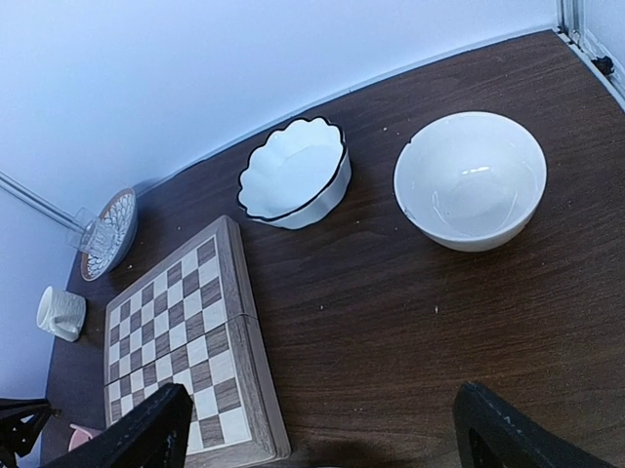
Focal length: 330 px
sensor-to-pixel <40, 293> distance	64 cm
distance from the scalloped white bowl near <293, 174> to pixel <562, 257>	30 cm
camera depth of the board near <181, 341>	34 cm
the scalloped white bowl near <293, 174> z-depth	40 cm
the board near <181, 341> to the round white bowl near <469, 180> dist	34 cm
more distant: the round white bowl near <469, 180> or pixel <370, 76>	Pixel <370, 76>
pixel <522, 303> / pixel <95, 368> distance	63 cm
